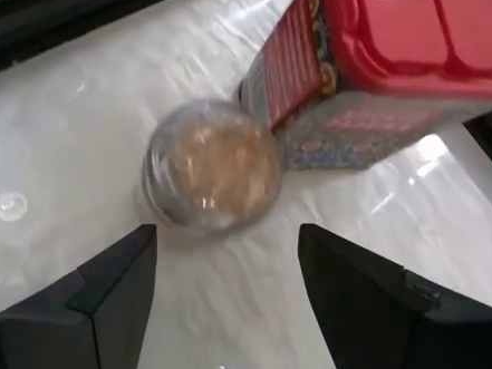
Operator: what sideways move puts the gripper in line with the red spice box seen at (394, 61)? A rough figure will do.
Robot: Right 4 cm.
Operator: vertical offset of the red spice box seen at (394, 61) from the tool axis in the gripper's own frame? A rough figure will do.
Robot: Up 5 cm.
